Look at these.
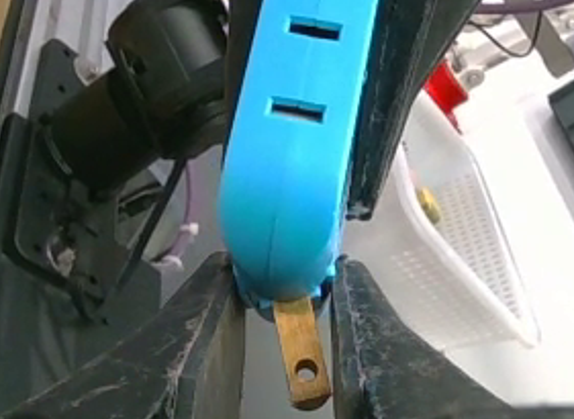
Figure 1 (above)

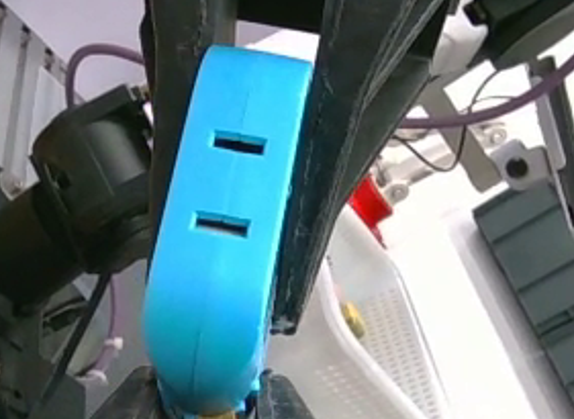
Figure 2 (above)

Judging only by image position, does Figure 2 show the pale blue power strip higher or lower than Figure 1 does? lower
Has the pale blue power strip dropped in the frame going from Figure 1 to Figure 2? yes
